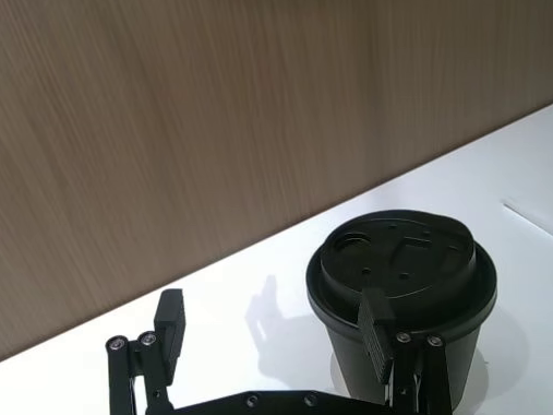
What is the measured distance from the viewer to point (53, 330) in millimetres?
356

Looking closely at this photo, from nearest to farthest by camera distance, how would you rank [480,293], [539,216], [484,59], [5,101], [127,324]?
[480,293]
[5,101]
[127,324]
[539,216]
[484,59]

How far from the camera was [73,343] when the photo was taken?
352mm

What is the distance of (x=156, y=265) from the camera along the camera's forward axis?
0.378 m

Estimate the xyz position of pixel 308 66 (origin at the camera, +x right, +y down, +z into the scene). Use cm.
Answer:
(2.7, -12.3, 37.8)

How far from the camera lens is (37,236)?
1.053 ft

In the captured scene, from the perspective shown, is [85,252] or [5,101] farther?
[85,252]

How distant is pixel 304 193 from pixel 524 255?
196 mm

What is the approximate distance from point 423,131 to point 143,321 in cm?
34.4

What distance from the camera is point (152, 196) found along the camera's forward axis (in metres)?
0.353

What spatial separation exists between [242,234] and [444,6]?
0.297 metres

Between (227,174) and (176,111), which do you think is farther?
(227,174)

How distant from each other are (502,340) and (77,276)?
325mm

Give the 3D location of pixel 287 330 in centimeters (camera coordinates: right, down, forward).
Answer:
(0.8, 9.5, 33.1)

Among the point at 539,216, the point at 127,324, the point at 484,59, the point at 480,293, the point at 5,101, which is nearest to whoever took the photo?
the point at 480,293

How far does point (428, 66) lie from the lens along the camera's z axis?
444mm

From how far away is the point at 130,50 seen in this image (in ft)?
1.004

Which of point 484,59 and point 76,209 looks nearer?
point 76,209

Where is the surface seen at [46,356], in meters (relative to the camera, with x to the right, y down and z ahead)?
(-0.191, 0.124, 0.344)

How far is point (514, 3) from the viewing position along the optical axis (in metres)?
0.474

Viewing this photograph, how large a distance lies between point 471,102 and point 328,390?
0.367 meters

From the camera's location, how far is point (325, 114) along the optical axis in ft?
1.326

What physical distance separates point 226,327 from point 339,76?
0.795 ft
